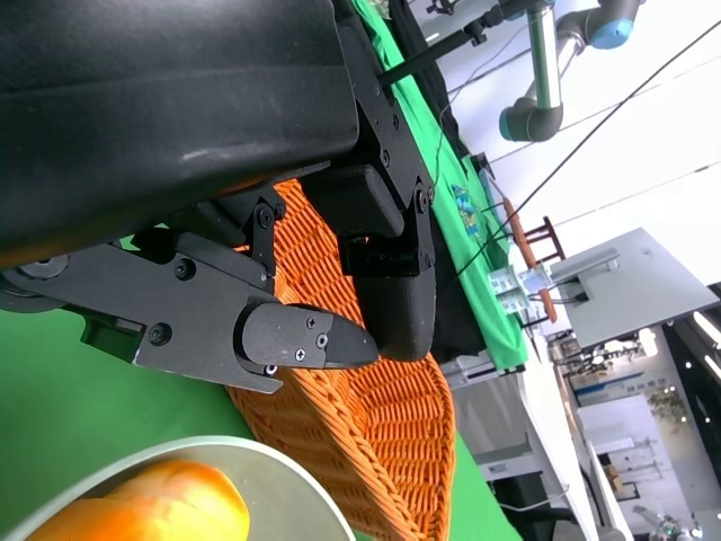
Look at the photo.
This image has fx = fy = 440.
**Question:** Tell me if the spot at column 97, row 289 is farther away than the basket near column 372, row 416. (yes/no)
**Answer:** no

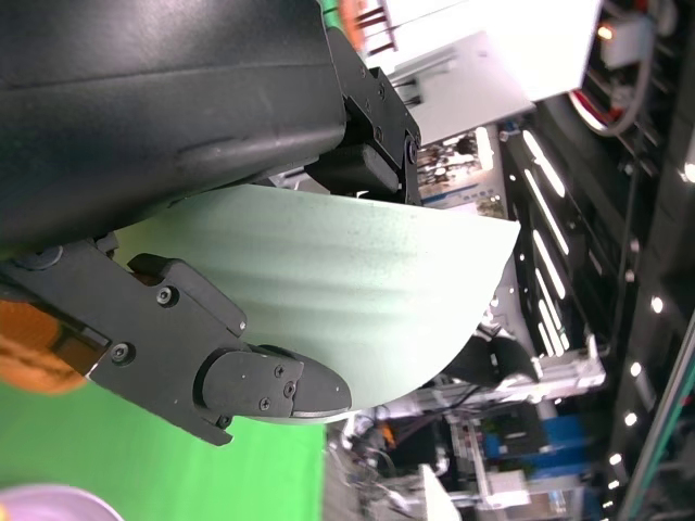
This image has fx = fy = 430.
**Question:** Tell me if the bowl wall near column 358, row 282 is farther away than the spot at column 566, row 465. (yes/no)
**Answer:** no

